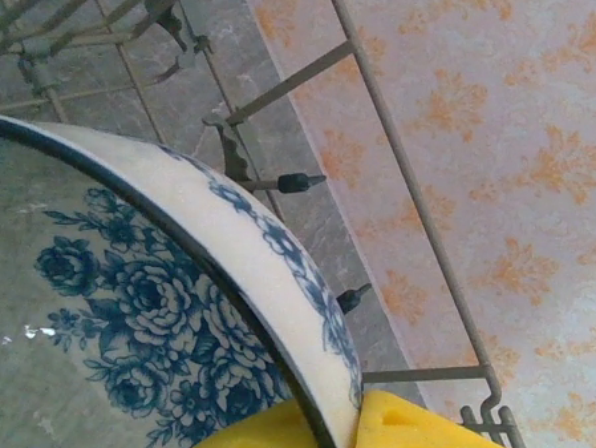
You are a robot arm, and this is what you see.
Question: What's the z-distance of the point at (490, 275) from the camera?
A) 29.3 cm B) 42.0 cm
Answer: B

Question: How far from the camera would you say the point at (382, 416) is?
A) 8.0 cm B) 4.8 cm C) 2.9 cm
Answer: A

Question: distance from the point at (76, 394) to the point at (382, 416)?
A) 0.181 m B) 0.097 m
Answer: B

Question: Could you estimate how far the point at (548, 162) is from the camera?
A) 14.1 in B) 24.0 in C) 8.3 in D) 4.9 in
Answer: A

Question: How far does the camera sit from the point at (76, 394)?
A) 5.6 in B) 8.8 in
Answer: A

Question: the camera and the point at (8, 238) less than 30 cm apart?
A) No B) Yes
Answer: B

